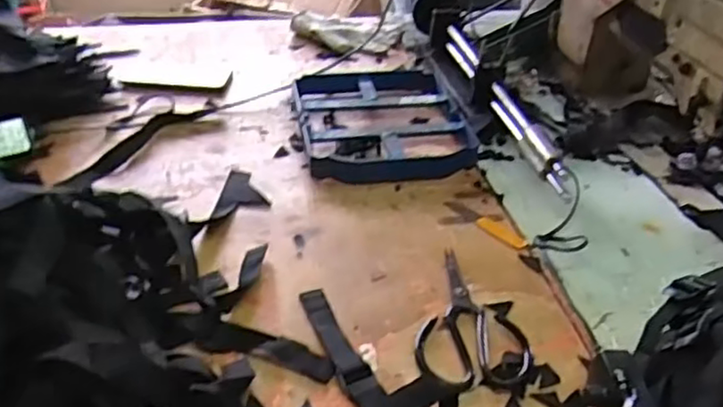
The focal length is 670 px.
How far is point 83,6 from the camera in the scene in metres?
2.424

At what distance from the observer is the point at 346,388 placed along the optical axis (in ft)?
1.900

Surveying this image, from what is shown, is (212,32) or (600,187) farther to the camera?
(212,32)

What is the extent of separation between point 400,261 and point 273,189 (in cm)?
19.5

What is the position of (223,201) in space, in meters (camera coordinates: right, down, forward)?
(-0.162, -0.003, 0.791)

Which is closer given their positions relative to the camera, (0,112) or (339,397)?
(339,397)

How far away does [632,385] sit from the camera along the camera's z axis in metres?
0.547

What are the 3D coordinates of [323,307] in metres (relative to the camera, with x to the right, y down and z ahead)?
(-0.037, 0.102, 0.659)

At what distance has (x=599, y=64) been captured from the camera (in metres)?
1.012

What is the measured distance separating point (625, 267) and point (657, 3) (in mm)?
357

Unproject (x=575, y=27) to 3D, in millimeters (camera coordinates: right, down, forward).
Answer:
(326, -269, 1029)

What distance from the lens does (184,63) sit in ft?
3.560

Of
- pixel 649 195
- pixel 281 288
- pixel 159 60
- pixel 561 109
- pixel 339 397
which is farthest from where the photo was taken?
pixel 159 60

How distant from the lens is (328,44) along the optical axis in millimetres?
1126

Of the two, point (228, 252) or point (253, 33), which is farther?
point (253, 33)

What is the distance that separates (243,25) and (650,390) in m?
0.947

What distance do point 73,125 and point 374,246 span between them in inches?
18.53

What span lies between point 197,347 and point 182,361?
0.116ft

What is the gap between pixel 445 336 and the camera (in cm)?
63.5

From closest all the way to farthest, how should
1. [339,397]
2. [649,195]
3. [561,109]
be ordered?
[339,397]
[649,195]
[561,109]

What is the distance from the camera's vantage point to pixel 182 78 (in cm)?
104.9

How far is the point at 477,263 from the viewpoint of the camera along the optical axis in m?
0.730

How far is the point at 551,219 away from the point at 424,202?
5.84 inches
